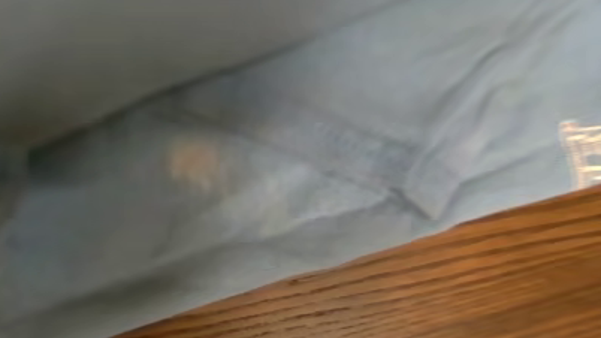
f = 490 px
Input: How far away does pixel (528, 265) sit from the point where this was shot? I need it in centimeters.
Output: 16.9 centimeters
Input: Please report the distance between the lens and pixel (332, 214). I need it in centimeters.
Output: 15.4 centimeters
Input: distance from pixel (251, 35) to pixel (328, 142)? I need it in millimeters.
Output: 38 millimeters
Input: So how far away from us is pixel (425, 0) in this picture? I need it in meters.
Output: 0.146 meters
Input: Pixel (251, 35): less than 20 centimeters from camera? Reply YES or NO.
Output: YES
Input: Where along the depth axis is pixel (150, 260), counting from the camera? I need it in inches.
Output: 5.9 inches
